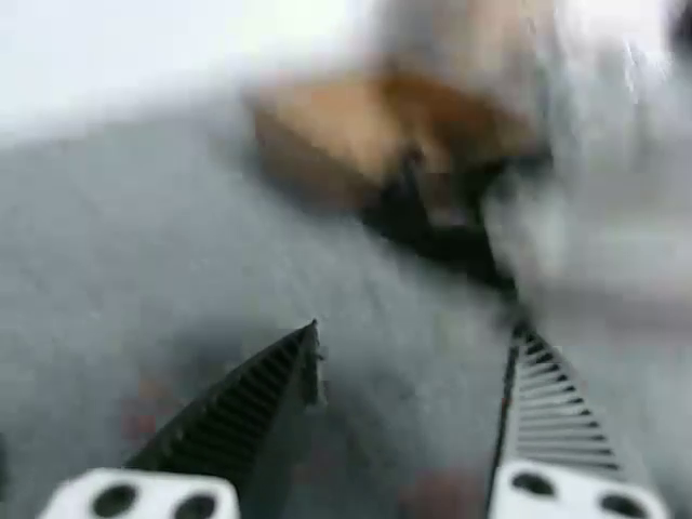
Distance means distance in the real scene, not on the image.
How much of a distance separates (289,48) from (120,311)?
334 millimetres

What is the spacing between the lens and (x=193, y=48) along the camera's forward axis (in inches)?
18.56

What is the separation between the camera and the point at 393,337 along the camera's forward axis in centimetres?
23.4

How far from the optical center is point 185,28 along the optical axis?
1.499 ft

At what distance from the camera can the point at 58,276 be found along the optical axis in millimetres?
264

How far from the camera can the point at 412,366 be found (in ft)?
0.735

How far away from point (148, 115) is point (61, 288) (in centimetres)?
17.9

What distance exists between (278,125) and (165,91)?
14.6 cm

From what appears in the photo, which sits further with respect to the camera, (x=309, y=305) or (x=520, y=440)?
(x=309, y=305)

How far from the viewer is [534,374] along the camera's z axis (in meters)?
0.106

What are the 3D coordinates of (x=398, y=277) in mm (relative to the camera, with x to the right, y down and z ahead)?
(28, 10, 261)

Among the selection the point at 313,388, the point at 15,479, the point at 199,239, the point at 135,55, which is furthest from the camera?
the point at 135,55

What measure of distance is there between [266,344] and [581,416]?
0.162 metres

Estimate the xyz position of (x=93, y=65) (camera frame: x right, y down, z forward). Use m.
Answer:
(-0.219, -0.168, 0.423)

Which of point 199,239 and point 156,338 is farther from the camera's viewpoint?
point 199,239

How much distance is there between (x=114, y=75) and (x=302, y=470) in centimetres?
39.2

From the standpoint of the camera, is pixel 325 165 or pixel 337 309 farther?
pixel 325 165

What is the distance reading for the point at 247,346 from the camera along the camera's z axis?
231 mm

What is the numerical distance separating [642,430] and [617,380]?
0.024m

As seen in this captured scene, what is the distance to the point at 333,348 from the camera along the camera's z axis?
9.06 inches

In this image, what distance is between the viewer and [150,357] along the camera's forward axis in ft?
0.746

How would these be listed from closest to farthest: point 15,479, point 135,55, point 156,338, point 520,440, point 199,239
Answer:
point 520,440, point 15,479, point 156,338, point 199,239, point 135,55

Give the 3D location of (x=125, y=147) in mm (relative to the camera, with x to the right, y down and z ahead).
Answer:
(-158, -80, 351)
